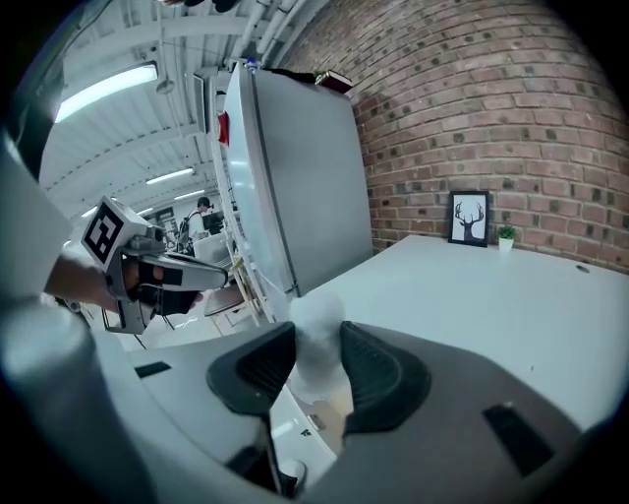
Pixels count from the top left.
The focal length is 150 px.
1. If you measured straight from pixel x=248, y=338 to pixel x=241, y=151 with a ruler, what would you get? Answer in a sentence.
The 3D distance between pixel x=248, y=338 and pixel x=241, y=151 comes to 22.0 inches.
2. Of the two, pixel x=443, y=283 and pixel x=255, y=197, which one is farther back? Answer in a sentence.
Out of pixel x=443, y=283 and pixel x=255, y=197, the one further from the camera is pixel x=255, y=197.
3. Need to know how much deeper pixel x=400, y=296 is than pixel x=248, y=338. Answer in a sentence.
The front-to-back separation from pixel x=248, y=338 back to pixel x=400, y=296 is 8.9 inches.
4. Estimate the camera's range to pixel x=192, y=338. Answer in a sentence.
In this image, the depth of pixel x=192, y=338 is roughly 45.4 inches.
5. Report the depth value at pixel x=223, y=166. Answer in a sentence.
The estimated depth of pixel x=223, y=166 from the camera is 29.0 inches.
